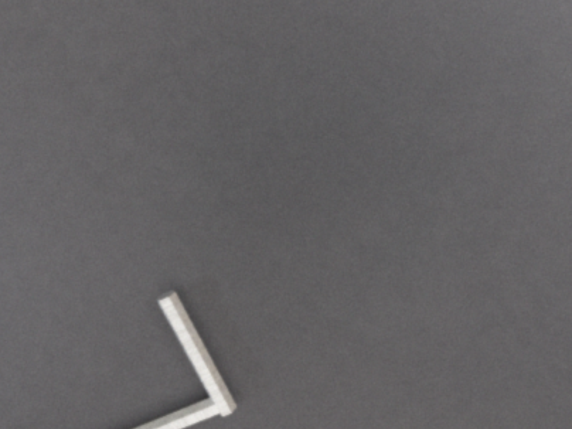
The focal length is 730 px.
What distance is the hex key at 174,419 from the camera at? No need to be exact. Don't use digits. Fifteen centimetres
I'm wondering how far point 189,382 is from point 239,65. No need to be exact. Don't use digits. Seven centimetres
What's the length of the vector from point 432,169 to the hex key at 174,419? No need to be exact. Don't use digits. Seven centimetres
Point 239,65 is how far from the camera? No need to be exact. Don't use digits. Thirteen centimetres
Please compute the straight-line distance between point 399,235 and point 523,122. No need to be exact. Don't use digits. Three centimetres
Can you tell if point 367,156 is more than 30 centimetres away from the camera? No
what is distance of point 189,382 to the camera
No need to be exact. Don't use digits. Fifteen centimetres
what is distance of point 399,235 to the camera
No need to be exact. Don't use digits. Fourteen centimetres
